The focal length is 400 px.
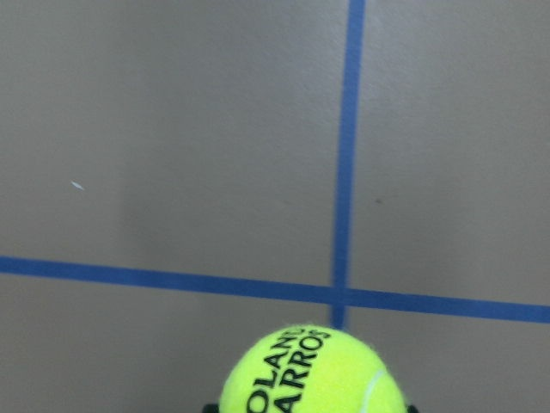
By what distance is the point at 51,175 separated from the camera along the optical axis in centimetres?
24.0

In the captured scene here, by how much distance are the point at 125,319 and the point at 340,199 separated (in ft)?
0.478

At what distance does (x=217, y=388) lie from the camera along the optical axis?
0.754 feet

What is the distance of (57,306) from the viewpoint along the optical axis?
0.770 feet

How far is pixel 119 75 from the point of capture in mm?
244

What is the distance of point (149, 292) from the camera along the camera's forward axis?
0.770 feet

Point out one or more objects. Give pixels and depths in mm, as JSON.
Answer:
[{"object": "tennis ball", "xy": [309, 375], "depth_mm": 126}]

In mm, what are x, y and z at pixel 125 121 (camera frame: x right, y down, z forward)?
(-91, -51, 242)

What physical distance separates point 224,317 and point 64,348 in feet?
0.315

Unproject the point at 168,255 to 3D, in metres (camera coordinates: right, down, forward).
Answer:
(-0.063, 0.030, 0.236)

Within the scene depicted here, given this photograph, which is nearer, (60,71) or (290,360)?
(290,360)

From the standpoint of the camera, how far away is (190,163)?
0.788 feet

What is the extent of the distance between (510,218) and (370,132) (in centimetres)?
9.7

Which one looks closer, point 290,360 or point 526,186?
point 290,360

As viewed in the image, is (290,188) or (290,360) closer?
(290,360)

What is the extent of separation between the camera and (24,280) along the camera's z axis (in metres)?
0.236

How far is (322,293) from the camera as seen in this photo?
233mm

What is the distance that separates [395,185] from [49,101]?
0.218 metres
